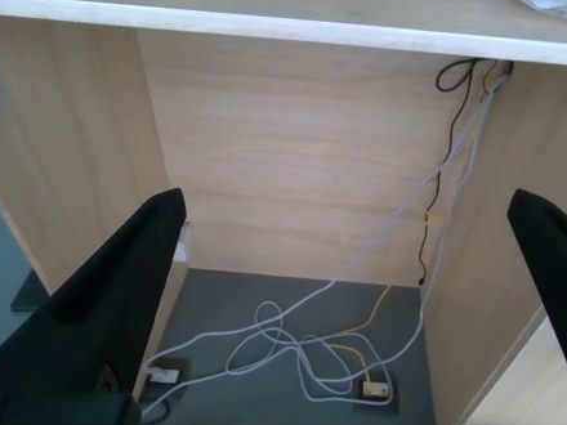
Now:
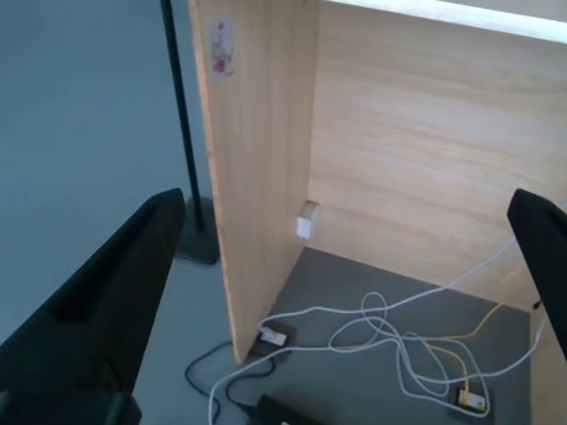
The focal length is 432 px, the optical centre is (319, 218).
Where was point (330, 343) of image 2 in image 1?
[227, 367]
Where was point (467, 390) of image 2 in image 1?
[369, 381]
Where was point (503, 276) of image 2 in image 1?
[385, 258]
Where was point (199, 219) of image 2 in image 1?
hidden
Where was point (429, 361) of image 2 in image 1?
[330, 360]
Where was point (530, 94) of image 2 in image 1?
[367, 82]
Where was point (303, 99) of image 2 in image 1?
[136, 119]
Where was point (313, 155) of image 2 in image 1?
[170, 174]
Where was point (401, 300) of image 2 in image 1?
[295, 304]
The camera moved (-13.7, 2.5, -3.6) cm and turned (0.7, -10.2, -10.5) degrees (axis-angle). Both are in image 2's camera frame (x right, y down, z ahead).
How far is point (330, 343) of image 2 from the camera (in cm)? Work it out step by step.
Match in image 1: (227, 367)
Lens distortion: small
Without the rotation = (227, 367) rotated by (-0.7, 10.2, 10.5) degrees = (279, 357)
Shift in x = 279 - 330 = -51 px
Pixels from centre = 279 - 319 = -40 px
Depth = (focal length · move right - pixels from centre · move ahead) / shift = (432 · (-13.7) - (-40) · (-3.6)) / (-51) = (-5918.4 - 144) / (-51) = -6062.4 / (-51) = 118.9 cm
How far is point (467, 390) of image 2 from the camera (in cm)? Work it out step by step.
Match in image 1: (369, 381)
Lens distortion: small
Without the rotation = (369, 381) rotated by (-0.7, 10.2, 10.5) degrees = (417, 406)
Shift in x = 417 - 467 = -50 px
Pixels from centre = 417 - 319 = 98 px
Depth = (focal length · move right - pixels from centre · move ahead) / shift = (432 · (-13.7) - 98 · (-3.6)) / (-50) = (-5918.4 - (-352.8)) / (-50) = -5565.6 / (-50) = 111.3 cm
